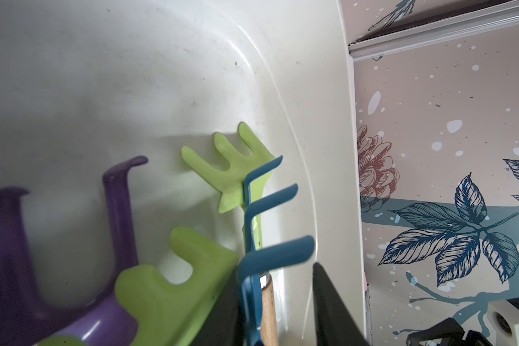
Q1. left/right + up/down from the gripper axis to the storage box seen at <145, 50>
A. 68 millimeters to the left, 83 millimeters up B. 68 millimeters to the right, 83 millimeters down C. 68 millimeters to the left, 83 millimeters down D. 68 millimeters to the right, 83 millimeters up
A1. A

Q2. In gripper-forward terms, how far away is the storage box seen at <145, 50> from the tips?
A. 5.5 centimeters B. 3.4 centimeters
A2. A

